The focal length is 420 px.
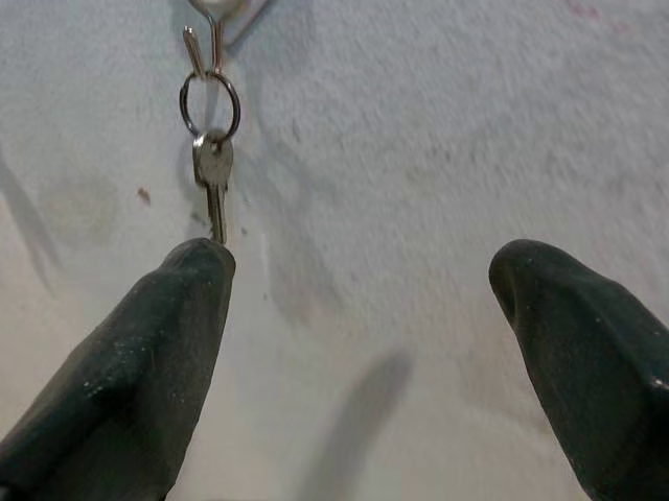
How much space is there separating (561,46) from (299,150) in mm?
86

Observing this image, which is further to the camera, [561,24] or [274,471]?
[274,471]

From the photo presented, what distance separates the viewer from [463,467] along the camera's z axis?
172 mm

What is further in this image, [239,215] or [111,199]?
[111,199]

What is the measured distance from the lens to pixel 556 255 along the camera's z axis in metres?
0.089

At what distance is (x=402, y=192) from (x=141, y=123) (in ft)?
0.409

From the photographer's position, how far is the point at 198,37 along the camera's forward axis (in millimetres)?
153

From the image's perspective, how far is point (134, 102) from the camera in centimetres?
18.3

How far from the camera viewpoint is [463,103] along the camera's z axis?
0.386ft

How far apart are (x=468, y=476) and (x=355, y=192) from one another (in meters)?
0.129

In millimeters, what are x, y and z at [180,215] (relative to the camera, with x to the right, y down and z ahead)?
(-72, -13, 198)

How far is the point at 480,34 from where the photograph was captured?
0.110 m

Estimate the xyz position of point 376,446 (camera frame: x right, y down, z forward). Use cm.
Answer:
(2.1, 9.7, 19.5)

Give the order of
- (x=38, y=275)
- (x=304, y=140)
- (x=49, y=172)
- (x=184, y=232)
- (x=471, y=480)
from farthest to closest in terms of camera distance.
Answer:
1. (x=38, y=275)
2. (x=49, y=172)
3. (x=184, y=232)
4. (x=471, y=480)
5. (x=304, y=140)

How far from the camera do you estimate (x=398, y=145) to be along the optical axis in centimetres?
13.2

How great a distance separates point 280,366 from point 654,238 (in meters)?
0.162

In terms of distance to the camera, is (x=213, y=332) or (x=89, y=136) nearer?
(x=213, y=332)

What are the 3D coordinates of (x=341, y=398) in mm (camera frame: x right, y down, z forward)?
(4, 73, 195)

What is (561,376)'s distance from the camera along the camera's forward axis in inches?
2.91

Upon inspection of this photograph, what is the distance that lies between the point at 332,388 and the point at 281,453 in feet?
0.241

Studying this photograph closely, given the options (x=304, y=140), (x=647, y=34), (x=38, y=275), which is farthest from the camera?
(x=38, y=275)

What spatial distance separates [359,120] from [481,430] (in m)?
0.126

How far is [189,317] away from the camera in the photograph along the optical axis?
0.070 metres
